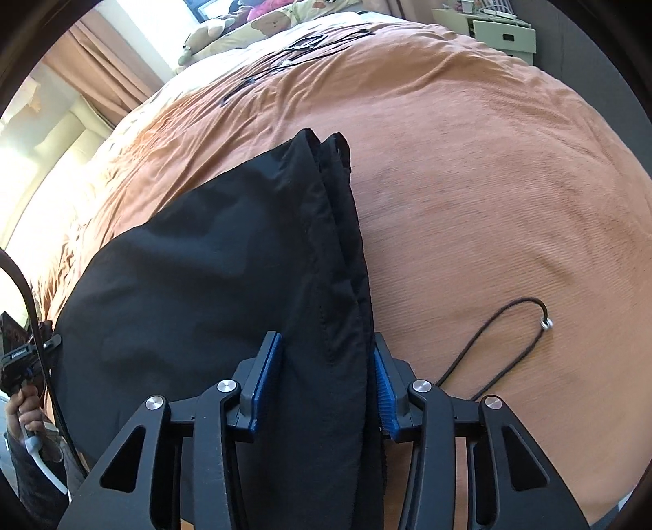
The drawstring near (x=486, y=326) appears at a camera distance of 123 millimeters.
The camera sees point (x=208, y=204) at a depth of 181 millimeters.
Point (x=439, y=106) has a depth from the camera of 199 millimeters.
The camera sees point (x=503, y=352) at a depth of 113 millimeters.
The camera sees point (x=368, y=314) at a depth of 123 millimeters.
Point (x=297, y=67) has a depth from the camera of 318 millimeters.
The distance between the camera and point (x=432, y=253) comes out to 154 millimeters.
